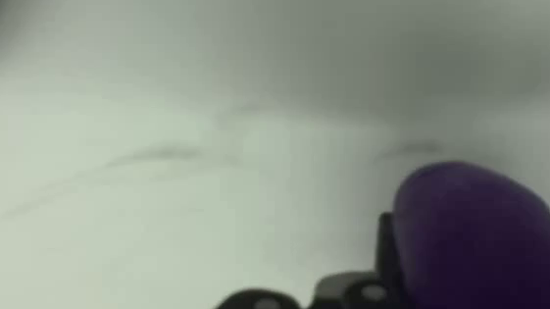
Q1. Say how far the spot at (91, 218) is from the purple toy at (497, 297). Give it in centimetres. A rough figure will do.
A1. 13 cm

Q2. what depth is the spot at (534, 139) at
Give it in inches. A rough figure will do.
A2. 8 in

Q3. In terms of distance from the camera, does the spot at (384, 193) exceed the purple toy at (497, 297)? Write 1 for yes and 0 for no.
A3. 1

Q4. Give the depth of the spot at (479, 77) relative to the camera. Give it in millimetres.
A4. 194 mm

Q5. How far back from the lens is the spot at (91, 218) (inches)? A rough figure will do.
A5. 8 in

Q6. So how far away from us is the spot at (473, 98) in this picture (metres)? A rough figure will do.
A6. 0.20 m

